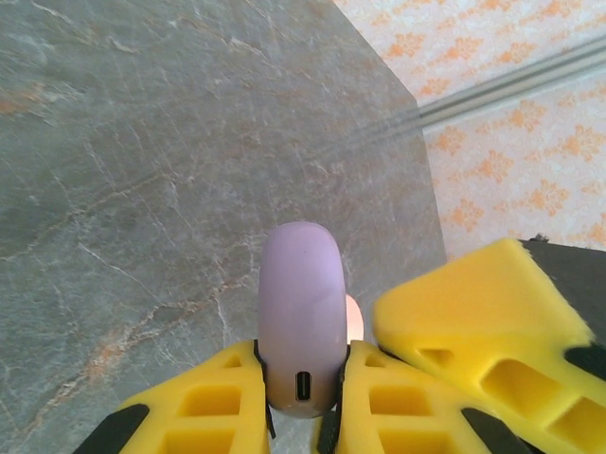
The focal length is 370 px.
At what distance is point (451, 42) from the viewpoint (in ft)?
1.703

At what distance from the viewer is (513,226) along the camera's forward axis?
0.611m

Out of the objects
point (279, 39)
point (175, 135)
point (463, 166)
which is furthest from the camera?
point (463, 166)

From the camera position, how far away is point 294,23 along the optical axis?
0.328 m

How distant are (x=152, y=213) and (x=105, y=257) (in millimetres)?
31

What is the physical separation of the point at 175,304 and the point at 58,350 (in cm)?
5.1

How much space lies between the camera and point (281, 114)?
28.0 centimetres

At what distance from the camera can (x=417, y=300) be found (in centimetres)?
8.2

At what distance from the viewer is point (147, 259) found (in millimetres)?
165

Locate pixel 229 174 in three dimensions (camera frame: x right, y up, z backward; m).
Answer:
(-0.041, 0.031, -0.220)

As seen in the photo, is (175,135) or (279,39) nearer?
(175,135)

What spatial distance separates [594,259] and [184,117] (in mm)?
185

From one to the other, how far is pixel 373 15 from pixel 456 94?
276 mm

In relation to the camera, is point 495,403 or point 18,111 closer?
point 495,403

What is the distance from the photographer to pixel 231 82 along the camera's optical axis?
23.9cm

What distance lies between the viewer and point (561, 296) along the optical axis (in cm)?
7.1

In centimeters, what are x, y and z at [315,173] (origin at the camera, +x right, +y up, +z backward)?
(1.4, 4.4, -30.5)

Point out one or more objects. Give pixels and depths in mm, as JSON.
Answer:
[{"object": "port", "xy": [303, 386], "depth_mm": 81}, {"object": "purple case", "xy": [301, 298], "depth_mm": 79}]
